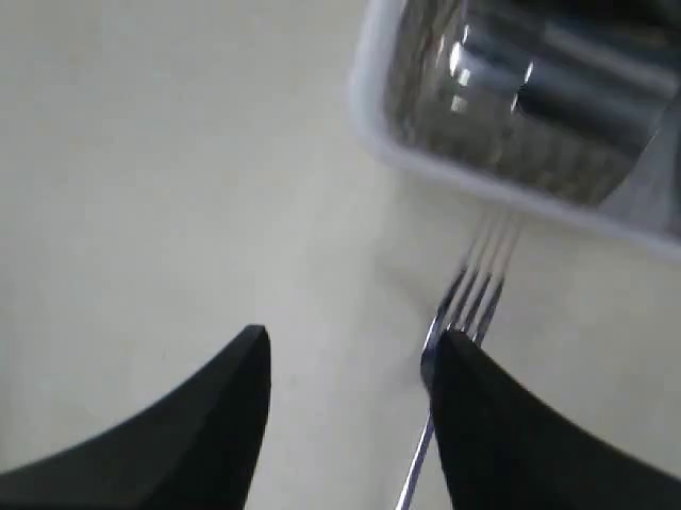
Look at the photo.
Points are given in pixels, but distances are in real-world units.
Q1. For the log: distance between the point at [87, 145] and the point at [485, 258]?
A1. 20.7cm

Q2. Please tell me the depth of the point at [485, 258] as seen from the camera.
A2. 25.2cm

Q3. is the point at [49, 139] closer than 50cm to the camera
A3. yes

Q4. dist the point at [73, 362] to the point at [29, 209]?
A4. 8.5cm

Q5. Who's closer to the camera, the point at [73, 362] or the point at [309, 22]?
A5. the point at [309, 22]

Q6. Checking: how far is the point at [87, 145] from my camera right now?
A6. 27.0cm

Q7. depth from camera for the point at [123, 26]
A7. 25.9cm

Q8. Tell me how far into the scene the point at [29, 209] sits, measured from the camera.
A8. 27.9cm

